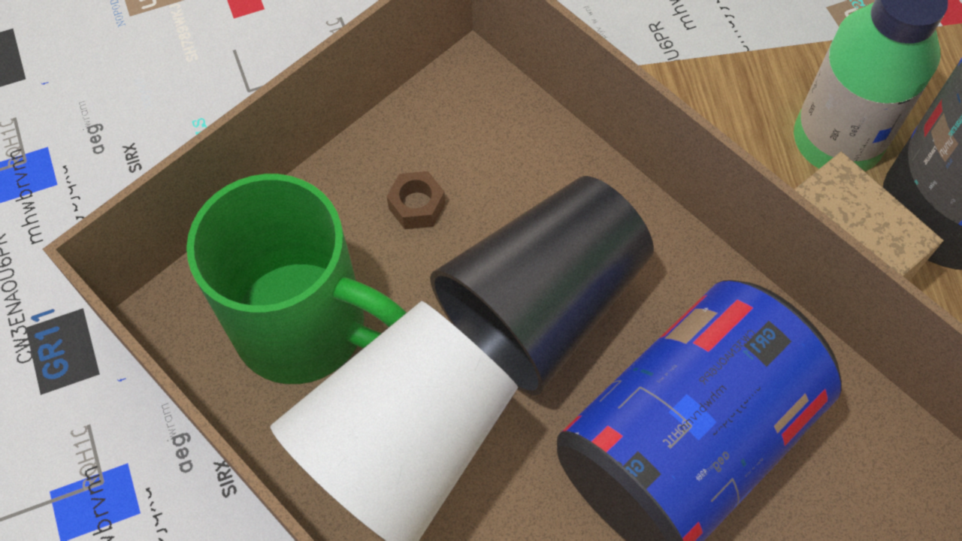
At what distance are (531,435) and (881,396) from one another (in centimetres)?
16.9

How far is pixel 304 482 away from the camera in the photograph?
0.504m

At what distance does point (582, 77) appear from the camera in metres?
0.556

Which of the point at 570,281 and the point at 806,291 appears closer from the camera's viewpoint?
the point at 570,281

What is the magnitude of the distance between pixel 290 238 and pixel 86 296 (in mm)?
99

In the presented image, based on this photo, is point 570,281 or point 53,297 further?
point 53,297

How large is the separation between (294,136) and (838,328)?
287mm

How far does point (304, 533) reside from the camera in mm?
422

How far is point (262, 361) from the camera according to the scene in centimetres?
50.0

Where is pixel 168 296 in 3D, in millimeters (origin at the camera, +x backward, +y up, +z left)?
(-545, -13, 157)

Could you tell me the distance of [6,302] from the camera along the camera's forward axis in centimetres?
54.7

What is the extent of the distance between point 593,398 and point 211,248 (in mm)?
191

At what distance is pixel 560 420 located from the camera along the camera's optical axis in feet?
1.692

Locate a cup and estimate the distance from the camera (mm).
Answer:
[398, 423], 416 mm

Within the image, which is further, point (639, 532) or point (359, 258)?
point (359, 258)

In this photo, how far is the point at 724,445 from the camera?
1.439 ft

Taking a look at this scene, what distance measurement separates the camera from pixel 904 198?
54.2 centimetres

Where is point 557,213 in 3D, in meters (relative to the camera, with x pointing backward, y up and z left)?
(-0.491, 0.026, -0.034)
